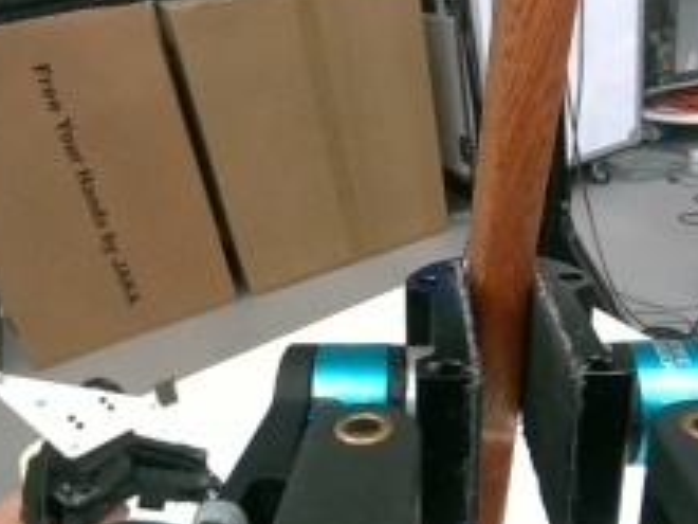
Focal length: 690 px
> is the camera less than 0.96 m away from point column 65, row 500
Yes
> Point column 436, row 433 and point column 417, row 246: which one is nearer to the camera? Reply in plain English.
When point column 436, row 433 and point column 417, row 246 are compared by distance to the camera, the closer is point column 436, row 433.
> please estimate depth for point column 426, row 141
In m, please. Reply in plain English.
The image puts point column 426, row 141 at a depth of 2.36 m.
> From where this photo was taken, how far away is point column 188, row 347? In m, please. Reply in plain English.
The depth of point column 188, row 347 is 2.12 m.
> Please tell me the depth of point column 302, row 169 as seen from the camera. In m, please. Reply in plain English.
The camera is separated from point column 302, row 169 by 2.22 m.
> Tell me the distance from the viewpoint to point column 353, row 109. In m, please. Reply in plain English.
The range from the camera to point column 353, row 109 is 2.22 m.
